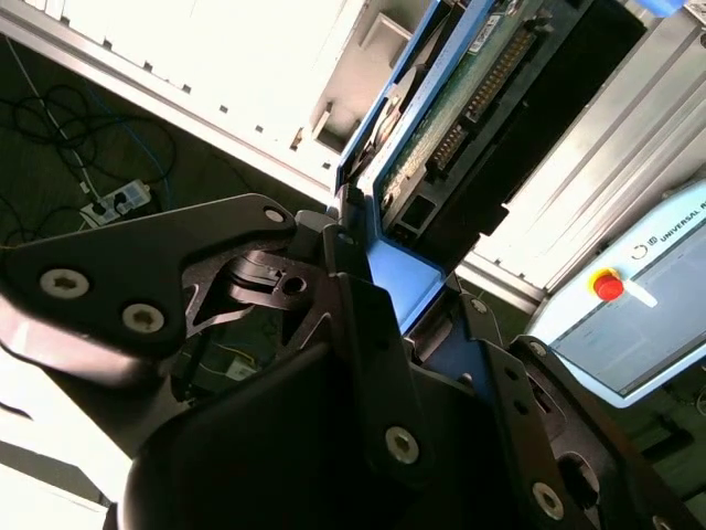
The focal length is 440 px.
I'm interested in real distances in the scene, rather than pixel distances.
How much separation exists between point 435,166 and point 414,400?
0.074 meters

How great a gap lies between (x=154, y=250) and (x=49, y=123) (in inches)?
59.09

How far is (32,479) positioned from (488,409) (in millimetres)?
346

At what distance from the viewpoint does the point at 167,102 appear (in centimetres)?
44.1

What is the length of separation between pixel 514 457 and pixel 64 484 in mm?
345

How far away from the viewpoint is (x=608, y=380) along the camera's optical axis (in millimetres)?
588

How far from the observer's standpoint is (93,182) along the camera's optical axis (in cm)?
134.2

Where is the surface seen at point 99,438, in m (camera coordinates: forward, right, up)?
(0.062, -0.036, -0.025)

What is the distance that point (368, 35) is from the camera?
0.388 metres

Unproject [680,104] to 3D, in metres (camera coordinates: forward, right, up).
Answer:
(0.443, 0.337, 0.163)

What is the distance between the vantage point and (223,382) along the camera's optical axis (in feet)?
5.655

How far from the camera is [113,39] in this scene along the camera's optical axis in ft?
1.348

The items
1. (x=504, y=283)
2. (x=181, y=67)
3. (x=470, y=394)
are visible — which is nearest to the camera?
(x=470, y=394)

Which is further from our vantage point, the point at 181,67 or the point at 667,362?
the point at 667,362

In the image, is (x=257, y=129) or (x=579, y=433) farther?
(x=257, y=129)

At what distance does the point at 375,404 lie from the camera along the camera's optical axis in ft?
0.231

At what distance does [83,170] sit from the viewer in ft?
4.347

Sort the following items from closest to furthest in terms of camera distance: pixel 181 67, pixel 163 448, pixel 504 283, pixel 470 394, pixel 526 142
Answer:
pixel 163 448
pixel 470 394
pixel 526 142
pixel 181 67
pixel 504 283

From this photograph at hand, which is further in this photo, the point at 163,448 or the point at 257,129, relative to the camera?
the point at 257,129

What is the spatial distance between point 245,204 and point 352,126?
359 millimetres

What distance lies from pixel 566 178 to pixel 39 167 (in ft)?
4.806

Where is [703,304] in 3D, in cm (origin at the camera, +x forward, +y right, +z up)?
(52.7, 43.0, -5.1)

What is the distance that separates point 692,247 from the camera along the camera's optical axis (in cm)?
48.9
